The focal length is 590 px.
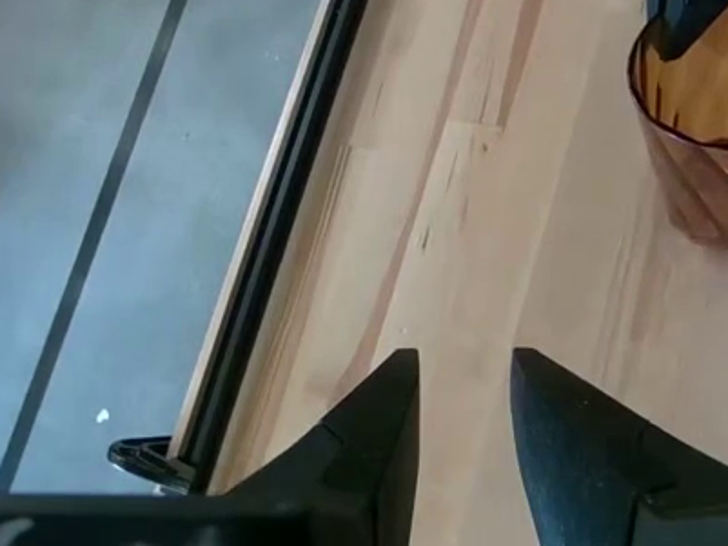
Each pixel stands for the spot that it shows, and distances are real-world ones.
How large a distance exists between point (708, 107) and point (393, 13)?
263mm

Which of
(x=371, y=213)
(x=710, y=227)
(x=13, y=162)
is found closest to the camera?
(x=710, y=227)

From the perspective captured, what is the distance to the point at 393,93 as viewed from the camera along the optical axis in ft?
1.433

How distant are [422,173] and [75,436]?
1620 mm

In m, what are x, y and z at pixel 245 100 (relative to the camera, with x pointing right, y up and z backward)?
(-0.324, 0.481, -1.674)

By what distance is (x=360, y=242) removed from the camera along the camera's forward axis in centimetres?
42.2

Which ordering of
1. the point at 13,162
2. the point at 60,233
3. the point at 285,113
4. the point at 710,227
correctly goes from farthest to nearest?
the point at 13,162
the point at 60,233
the point at 285,113
the point at 710,227

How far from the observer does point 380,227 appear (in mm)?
417

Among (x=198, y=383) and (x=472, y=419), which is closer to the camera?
(x=472, y=419)

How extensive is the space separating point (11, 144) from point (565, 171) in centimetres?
222.8

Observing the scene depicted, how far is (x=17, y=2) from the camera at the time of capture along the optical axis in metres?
2.289

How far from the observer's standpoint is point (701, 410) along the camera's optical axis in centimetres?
30.2

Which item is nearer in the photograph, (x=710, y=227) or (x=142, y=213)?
(x=710, y=227)

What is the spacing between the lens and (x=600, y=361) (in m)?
0.332

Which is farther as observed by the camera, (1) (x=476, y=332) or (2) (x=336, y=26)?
(2) (x=336, y=26)

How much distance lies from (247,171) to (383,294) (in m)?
1.286

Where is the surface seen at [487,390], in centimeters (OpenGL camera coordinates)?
(7.7, -7.3, -35.8)

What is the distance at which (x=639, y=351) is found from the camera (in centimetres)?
32.3

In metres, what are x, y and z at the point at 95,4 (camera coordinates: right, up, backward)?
(-0.907, 0.914, -2.078)

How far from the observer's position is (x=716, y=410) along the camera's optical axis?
29.9 centimetres

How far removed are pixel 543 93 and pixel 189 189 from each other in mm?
1449

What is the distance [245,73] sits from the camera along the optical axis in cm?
169.6

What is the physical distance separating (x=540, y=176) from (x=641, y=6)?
0.426ft
